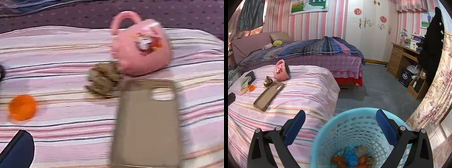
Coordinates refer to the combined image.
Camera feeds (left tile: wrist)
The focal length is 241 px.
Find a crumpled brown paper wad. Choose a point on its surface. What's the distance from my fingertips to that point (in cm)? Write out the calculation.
Where the fingertips would meet: at (129, 128), depth ≈ 13.1 cm
Crumpled brown paper wad: at (103, 81), depth ≈ 31.9 cm
Ahead = object depth - fingertip depth = 31.9 - 13.1 = 18.8 cm
Right of the fingertips ≈ -3.5 cm
Down from the fingertips ≈ -1.4 cm
Straight-line distance = √(ahead² + right² + down²) = √(18.8² + (-3.5)² + (-1.4)²) = 19.2 cm
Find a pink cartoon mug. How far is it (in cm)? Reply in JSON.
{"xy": [142, 48], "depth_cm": 33.2}
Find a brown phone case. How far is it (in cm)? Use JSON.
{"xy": [148, 127], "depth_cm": 26.7}
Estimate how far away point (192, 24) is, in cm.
92.4
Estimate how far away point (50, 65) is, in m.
0.379
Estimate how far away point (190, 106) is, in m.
0.294
